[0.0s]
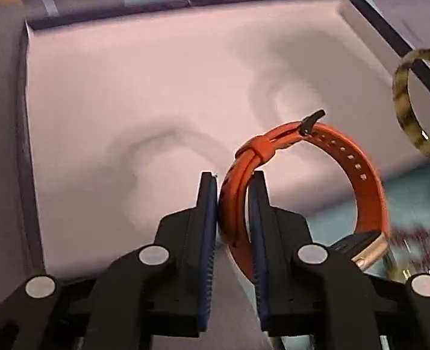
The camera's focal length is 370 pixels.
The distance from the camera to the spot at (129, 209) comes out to 20.1 cm.
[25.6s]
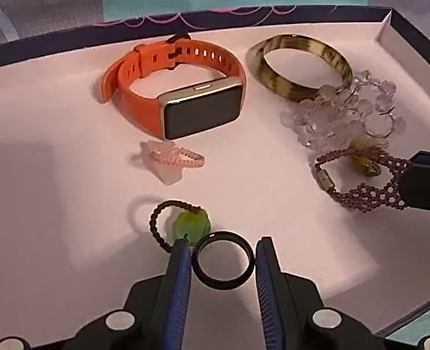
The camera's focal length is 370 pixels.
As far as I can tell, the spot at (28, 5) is 21.7 cm from the camera.
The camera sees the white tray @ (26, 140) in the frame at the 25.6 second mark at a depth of 16.5 cm.
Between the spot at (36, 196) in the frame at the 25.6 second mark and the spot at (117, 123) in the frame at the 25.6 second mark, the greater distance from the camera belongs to the spot at (117, 123) in the frame at the 25.6 second mark.
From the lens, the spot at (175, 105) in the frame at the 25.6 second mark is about 15.9 cm away.
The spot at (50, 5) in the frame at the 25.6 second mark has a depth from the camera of 22.4 cm.
